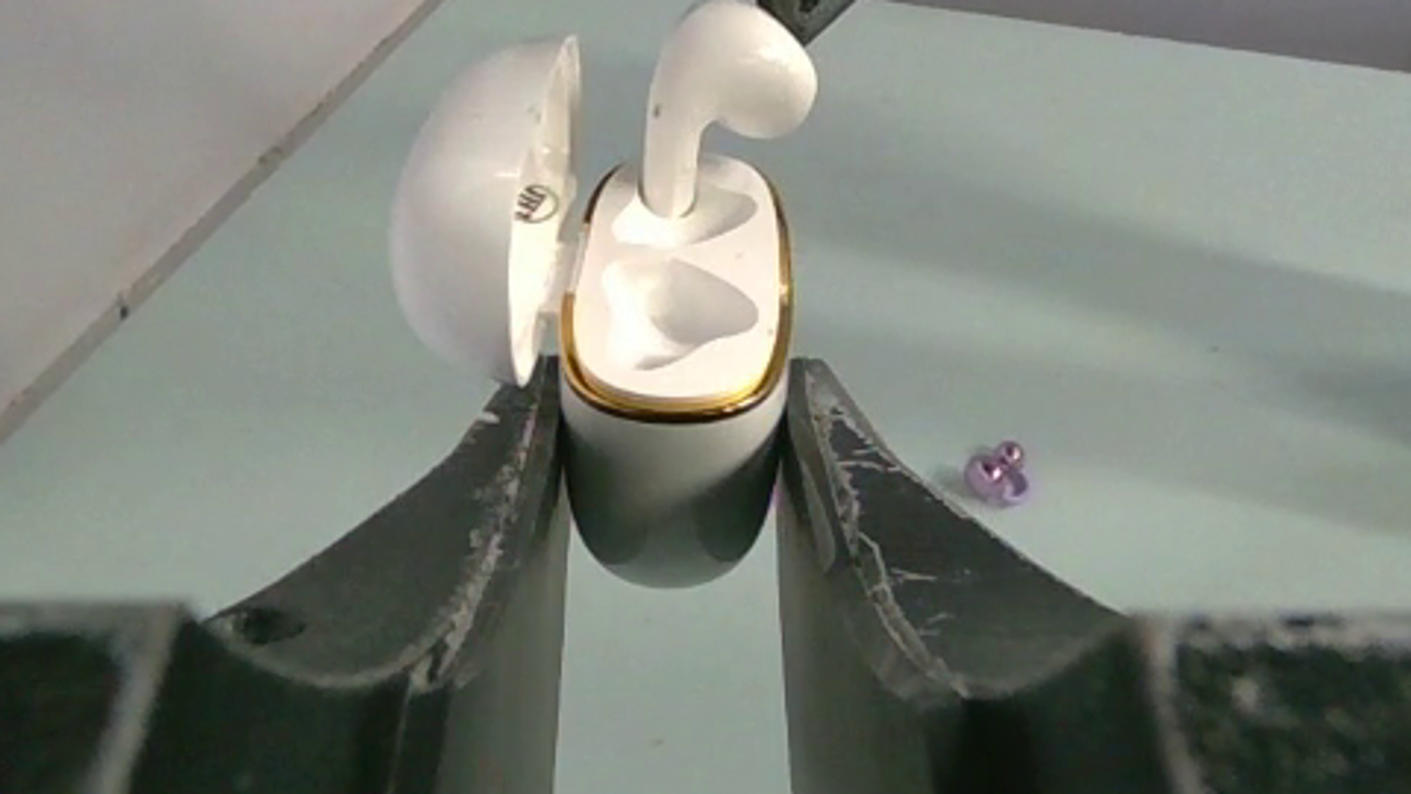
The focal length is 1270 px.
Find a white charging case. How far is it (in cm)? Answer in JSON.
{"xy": [659, 292], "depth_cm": 12.9}
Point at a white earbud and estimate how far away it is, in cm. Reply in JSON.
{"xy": [739, 80], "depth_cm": 13.7}
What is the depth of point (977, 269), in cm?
63.3
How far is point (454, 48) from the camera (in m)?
0.834
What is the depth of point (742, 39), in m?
0.136
